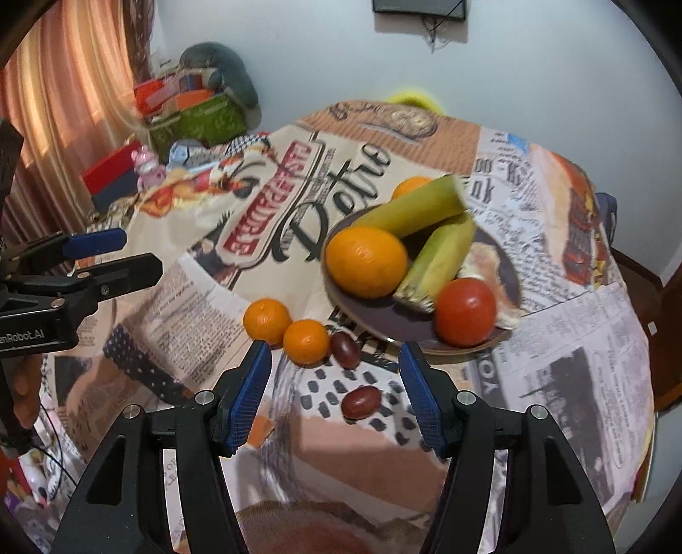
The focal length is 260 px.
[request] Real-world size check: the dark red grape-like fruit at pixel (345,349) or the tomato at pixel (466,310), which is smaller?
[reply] the dark red grape-like fruit
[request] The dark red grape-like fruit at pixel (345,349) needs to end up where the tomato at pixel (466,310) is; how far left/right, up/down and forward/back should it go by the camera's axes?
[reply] right by 3.1 inches; up by 1.1 inches; back by 1.1 inches
